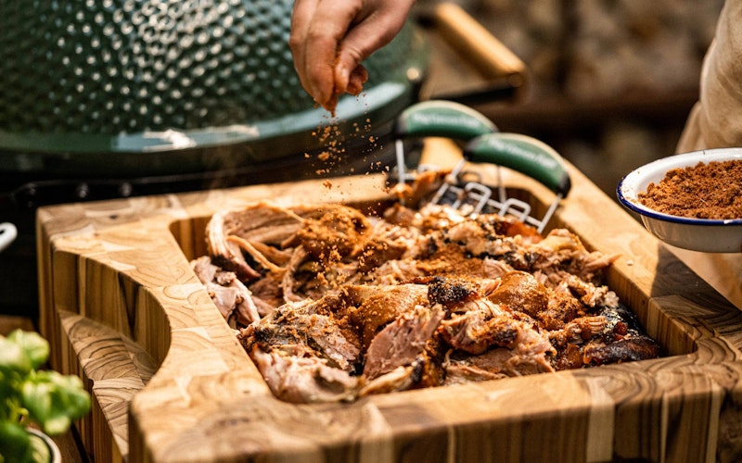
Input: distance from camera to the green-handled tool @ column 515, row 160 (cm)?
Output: 135.7cm.
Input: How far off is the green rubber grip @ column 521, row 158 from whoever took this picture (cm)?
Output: 135.7cm.
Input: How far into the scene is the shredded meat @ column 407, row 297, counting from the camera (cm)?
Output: 113.2cm.
